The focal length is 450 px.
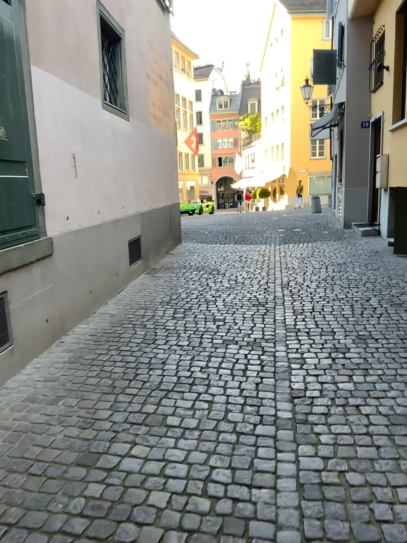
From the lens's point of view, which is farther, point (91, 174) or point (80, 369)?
point (91, 174)

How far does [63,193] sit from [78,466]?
2.54m

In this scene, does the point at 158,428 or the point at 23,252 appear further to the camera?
the point at 23,252

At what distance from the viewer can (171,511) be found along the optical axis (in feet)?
5.90

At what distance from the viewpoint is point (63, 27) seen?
402cm

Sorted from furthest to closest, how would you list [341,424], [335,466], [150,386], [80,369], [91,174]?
[91,174] > [80,369] > [150,386] > [341,424] > [335,466]

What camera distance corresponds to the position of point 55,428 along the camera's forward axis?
7.86 feet

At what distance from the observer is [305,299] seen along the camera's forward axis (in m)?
4.92

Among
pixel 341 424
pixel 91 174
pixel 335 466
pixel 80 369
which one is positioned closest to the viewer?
pixel 335 466

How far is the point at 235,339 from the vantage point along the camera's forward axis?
12.4 ft

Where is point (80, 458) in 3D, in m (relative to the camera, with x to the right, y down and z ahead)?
(-0.58, 0.91, 2.14)

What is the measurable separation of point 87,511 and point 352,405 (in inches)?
60.6

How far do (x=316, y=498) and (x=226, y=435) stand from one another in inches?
23.4

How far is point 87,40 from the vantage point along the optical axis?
15.3ft

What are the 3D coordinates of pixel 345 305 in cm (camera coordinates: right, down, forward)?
(146, 41, 461)

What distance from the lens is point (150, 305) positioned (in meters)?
4.75

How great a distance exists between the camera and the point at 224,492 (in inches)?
75.2

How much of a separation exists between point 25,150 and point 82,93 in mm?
1630

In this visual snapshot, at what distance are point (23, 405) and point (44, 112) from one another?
2261 millimetres

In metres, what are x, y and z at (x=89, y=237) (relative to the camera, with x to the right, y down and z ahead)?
(-1.15, -0.28, 4.59)

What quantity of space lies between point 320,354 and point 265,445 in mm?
1290

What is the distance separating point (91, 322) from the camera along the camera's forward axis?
4.22 metres

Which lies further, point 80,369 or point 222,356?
point 222,356
